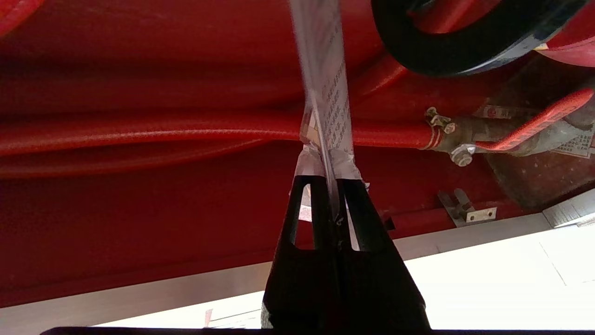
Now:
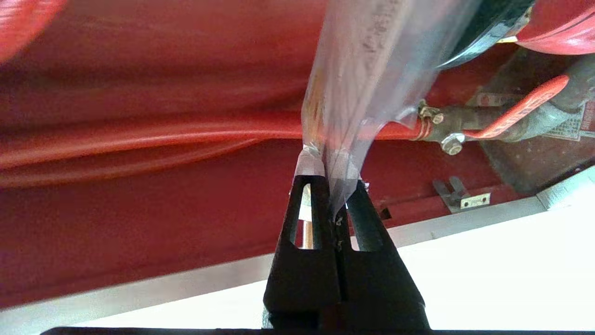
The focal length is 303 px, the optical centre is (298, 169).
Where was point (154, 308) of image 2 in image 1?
[143, 315]
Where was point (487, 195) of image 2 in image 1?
[493, 210]
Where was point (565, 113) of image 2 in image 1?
[577, 129]
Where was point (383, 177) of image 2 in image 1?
[387, 187]
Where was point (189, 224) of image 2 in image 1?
[185, 226]
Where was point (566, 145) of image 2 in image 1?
[575, 162]
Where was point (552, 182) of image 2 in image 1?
[559, 199]
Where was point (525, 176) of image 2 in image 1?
[531, 191]
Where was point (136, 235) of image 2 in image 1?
[128, 235]
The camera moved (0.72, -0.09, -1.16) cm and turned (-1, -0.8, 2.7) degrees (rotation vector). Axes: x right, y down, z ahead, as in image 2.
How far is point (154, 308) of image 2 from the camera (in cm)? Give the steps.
Match in image 1: (143, 315)
Lens distortion: small
Corrected for the turn = (143, 315) rotated by (1, 0.8, -2.7) degrees = (156, 314)
Shift in y = 314 − 308 = 6 px, too small to triangulate
Estimated depth ≈ 21.7 cm
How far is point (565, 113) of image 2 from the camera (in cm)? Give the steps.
Match in image 1: (577, 129)
Lens distortion: small
Corrected for the turn = (577, 129) rotated by (1, 0.8, -2.7) degrees = (583, 110)
Shift in x = 583 − 565 = 18 px
Pixels from centre = 583 − 298 = 285 px
Depth = (focal length × move right − pixels from centre × move ahead) ÷ shift = (303 × 0.72 − 285 × (-1.16)) ÷ 18 = (218.16 − (-330.6)) ÷ 18 = 548.76 ÷ 18 = 30.5 cm
